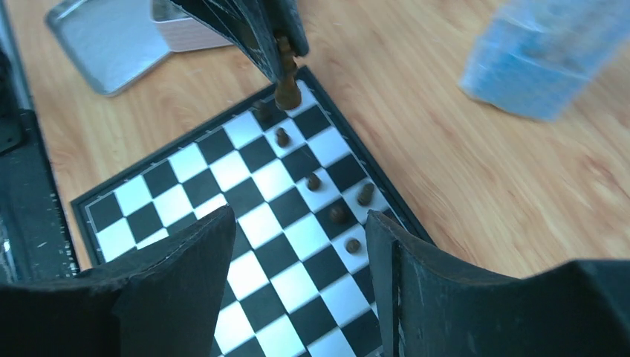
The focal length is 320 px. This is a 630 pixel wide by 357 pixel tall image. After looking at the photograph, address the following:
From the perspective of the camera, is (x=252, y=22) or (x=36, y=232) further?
(x=36, y=232)

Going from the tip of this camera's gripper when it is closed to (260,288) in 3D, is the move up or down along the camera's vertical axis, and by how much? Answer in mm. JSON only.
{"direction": "down", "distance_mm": 93}

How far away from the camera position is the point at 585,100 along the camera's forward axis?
362mm

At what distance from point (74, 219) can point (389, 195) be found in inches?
13.72

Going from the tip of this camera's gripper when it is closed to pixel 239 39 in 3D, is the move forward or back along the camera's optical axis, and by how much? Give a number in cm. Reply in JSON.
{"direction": "forward", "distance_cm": 2.6}

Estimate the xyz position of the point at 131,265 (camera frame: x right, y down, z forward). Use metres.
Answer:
(-0.045, 0.022, 0.080)

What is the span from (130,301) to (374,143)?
33.0 centimetres

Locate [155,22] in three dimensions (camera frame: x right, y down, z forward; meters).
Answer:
(-0.183, -0.180, 0.370)

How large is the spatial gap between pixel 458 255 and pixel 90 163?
44.6cm

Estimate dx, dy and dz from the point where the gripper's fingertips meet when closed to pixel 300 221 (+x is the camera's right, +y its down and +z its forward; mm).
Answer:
(-6, 28, 182)

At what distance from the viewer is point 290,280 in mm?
316

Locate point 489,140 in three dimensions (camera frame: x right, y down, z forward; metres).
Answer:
(0.202, -0.041, 0.359)

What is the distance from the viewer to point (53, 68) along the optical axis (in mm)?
443

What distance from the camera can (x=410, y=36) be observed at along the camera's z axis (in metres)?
0.41

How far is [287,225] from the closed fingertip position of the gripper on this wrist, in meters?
0.18

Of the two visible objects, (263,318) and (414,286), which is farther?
(263,318)

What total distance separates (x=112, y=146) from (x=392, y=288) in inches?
16.34

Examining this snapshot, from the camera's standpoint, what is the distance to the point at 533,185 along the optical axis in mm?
341

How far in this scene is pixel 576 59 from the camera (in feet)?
0.93

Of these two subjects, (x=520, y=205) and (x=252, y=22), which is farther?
(x=520, y=205)

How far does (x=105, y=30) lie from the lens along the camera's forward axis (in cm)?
45.0

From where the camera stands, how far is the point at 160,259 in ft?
0.28

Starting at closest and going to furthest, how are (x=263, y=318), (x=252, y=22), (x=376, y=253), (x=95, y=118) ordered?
(x=376, y=253), (x=252, y=22), (x=263, y=318), (x=95, y=118)

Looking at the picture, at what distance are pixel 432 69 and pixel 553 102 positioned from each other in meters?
0.13

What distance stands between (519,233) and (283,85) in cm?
29.3

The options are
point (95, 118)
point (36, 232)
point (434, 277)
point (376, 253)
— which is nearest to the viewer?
point (434, 277)

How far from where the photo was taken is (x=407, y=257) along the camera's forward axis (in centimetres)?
8.6
